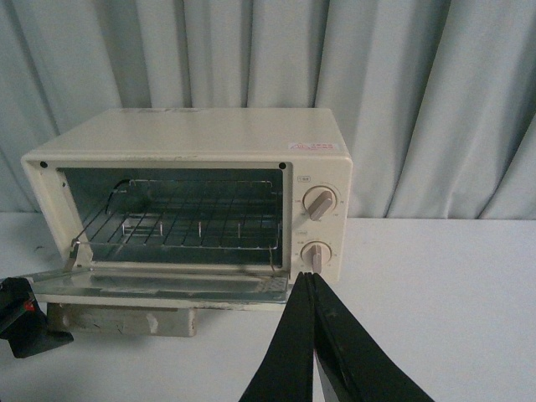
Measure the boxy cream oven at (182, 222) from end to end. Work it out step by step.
Physical span ≈ 35.7 cm
Endpoints: (48, 222), (344, 222)
Span in the image = 344 − 48 = 296 px
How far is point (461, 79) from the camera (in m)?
0.470
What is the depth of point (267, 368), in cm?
6.4
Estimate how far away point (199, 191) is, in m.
0.574
